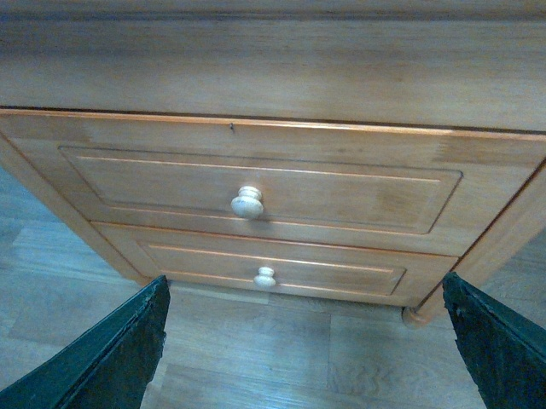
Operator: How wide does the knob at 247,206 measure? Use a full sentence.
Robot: For the knob at 247,206, the width is 23 millimeters.
